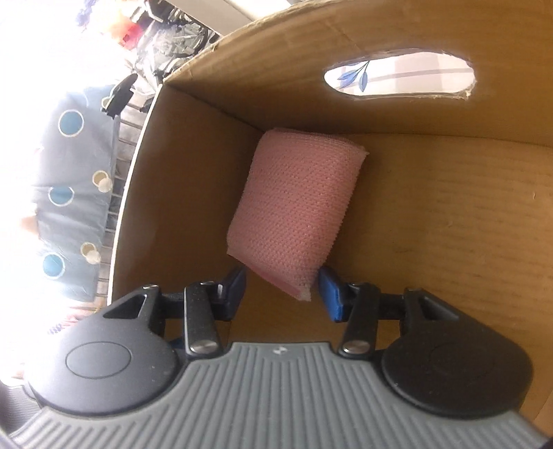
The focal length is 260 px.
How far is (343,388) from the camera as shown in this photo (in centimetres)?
4.5

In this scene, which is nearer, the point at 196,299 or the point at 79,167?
the point at 196,299

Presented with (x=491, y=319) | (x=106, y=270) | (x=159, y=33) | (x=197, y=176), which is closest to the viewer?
(x=491, y=319)

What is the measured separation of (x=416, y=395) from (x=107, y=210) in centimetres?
226.7

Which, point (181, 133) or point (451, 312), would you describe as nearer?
point (451, 312)

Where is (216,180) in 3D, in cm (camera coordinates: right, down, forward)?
(-4.4, -2.1, 17.0)

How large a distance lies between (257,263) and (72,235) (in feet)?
7.32

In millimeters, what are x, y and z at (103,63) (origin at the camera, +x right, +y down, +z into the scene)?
(-1494, -1246, 1532)

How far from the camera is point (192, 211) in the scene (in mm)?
160

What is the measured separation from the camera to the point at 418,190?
14.1 centimetres

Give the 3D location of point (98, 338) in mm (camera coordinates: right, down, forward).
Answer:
(-49, 34, 50)

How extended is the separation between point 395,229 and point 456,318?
90mm

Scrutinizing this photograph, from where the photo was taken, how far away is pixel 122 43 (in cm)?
120.6

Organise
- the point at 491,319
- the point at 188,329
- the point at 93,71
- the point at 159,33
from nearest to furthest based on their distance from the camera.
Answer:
1. the point at 188,329
2. the point at 491,319
3. the point at 159,33
4. the point at 93,71

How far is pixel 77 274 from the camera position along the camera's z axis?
5.527ft

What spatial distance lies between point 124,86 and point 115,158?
63.6 centimetres

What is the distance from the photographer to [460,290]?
11.7 centimetres

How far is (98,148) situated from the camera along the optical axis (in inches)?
63.89

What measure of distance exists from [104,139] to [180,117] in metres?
2.06

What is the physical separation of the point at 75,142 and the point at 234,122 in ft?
6.81

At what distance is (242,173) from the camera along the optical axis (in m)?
0.19

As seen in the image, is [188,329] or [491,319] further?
[491,319]

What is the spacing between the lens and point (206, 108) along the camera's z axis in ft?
0.51
